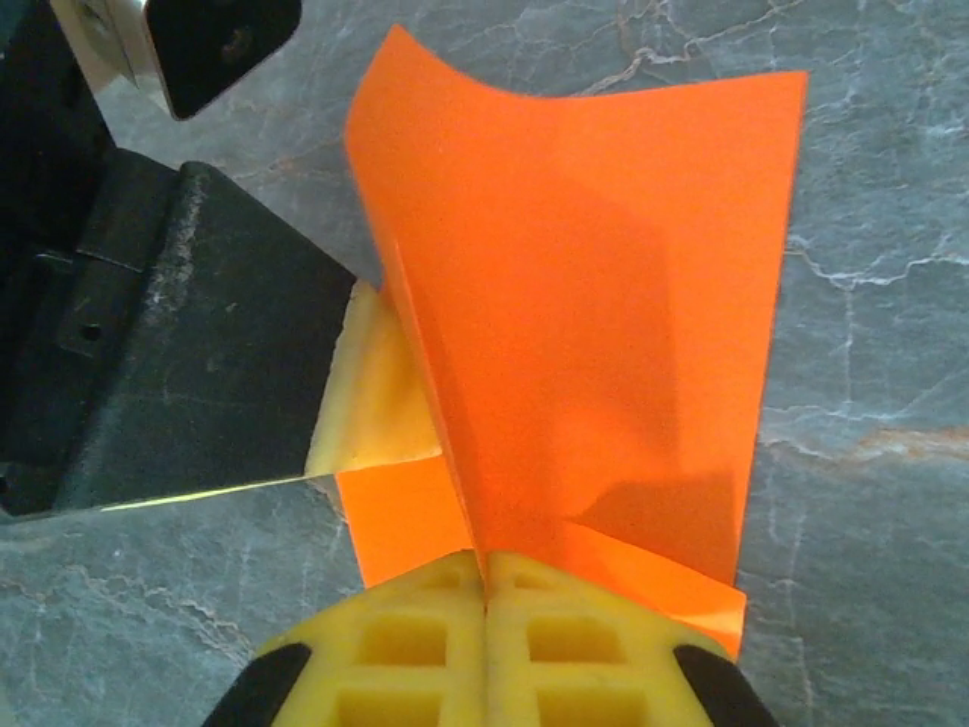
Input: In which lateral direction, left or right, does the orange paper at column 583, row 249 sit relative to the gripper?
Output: Right for the orange paper at column 583, row 249.
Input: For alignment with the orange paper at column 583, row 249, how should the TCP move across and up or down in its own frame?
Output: Shift 2.0 cm to the right and 3.7 cm up.
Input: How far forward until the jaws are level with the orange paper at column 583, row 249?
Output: Approx. 5.8 cm.
